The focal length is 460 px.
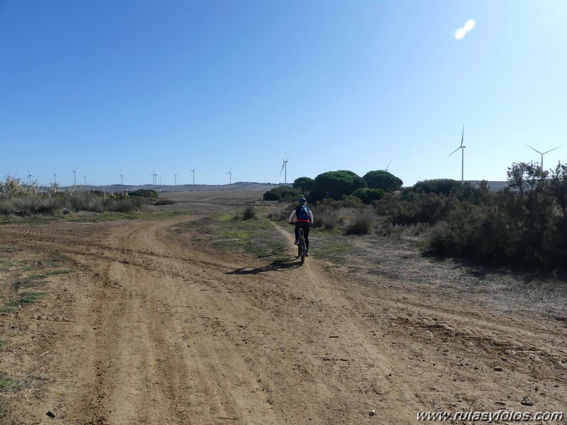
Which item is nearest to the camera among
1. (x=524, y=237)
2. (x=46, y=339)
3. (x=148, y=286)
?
(x=46, y=339)

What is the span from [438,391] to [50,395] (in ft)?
12.8

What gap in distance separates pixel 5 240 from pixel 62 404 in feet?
50.5

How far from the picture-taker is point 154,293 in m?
9.23

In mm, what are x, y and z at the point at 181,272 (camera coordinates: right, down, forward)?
(-2579, 1522, 11680)

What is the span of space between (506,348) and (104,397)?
4.93m

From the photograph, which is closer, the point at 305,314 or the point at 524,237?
the point at 305,314

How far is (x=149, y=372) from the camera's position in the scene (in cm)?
519

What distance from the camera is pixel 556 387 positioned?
4859 mm

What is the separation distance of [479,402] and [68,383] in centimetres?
419

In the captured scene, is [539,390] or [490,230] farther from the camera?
[490,230]

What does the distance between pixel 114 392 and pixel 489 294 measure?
7460 millimetres

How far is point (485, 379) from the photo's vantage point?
5.09 meters

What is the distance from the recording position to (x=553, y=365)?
5484 mm

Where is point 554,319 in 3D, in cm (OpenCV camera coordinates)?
(433, 171, 739)

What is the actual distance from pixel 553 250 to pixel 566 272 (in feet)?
2.29

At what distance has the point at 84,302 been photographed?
328 inches

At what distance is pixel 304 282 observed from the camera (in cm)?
1070

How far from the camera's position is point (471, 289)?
386 inches

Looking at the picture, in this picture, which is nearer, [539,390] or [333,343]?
[539,390]

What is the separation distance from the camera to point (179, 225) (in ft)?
91.0

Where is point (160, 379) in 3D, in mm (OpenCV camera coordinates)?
(-1342, 1813, 5031)

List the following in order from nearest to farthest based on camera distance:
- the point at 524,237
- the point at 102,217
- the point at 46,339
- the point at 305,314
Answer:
1. the point at 46,339
2. the point at 305,314
3. the point at 524,237
4. the point at 102,217
